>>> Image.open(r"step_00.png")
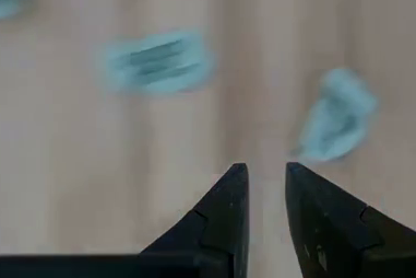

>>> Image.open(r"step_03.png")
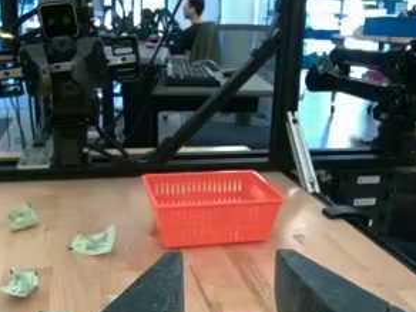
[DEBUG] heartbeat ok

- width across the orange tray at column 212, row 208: 146 mm
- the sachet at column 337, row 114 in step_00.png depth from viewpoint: 191 mm
